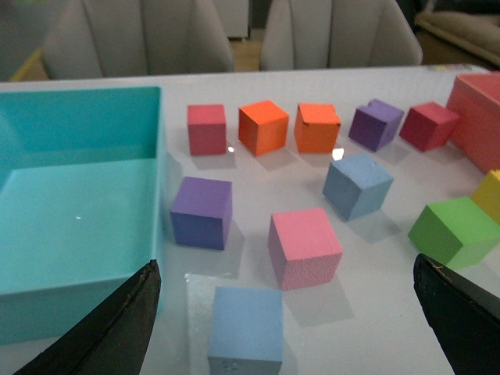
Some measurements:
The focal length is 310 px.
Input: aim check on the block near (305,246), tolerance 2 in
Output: No.
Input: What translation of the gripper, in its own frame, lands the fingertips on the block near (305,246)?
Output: Right by 1.8 in / down by 5.2 in / forward by 6.4 in.
